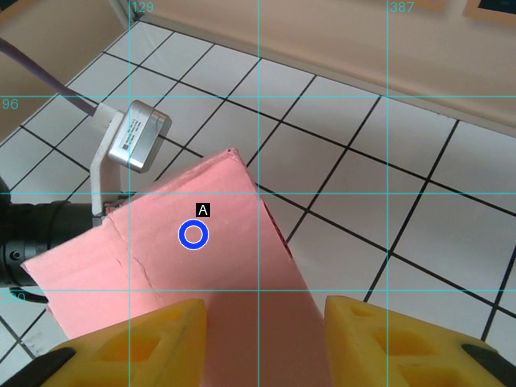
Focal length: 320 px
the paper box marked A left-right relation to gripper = left
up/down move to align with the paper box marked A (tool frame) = up: 0.02 meters
